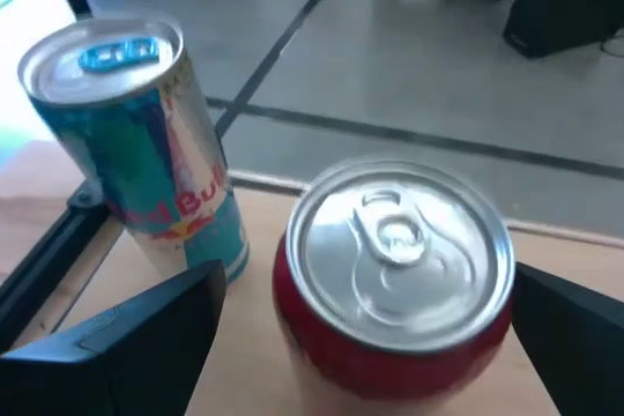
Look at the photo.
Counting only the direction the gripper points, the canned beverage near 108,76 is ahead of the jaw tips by 3.0 centimetres.
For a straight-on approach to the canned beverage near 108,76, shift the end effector 8.1 centimetres left and 5.6 centimetres up.
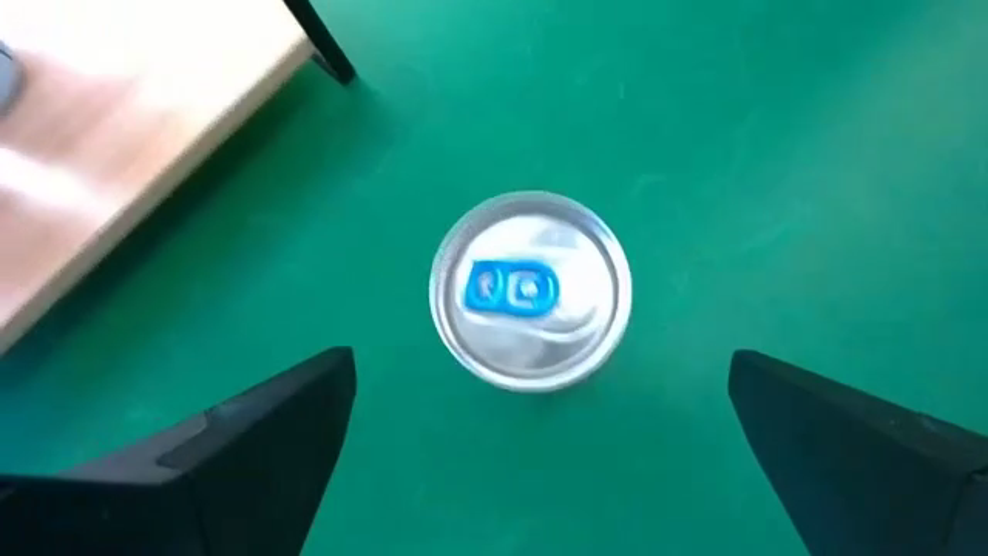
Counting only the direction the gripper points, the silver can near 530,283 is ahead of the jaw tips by 2.7 centimetres.
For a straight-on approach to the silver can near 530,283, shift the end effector 0.2 centimetres left and 1.1 centimetres up.
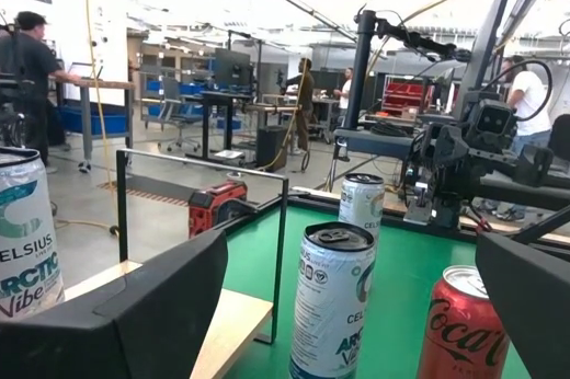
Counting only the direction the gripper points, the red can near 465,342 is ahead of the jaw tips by 11.2 centimetres.
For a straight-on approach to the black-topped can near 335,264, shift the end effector 0.0 centimetres left and 8.0 centimetres down.
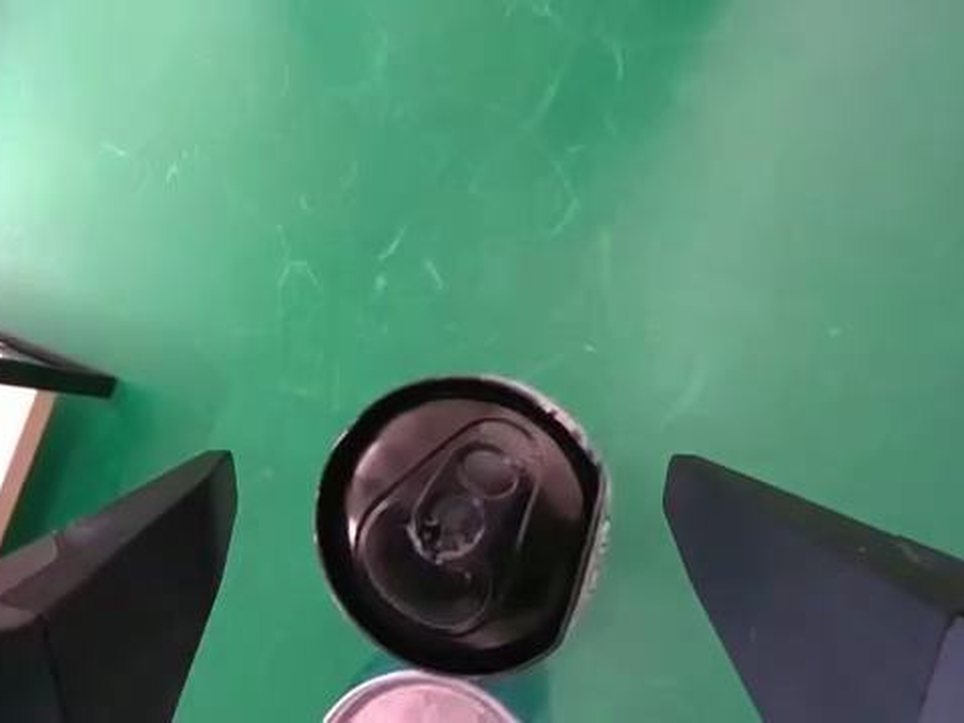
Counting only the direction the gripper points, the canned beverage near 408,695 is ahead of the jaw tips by 1.0 centimetres.
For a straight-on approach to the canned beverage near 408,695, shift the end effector 0.7 centimetres left and 5.8 centimetres down.
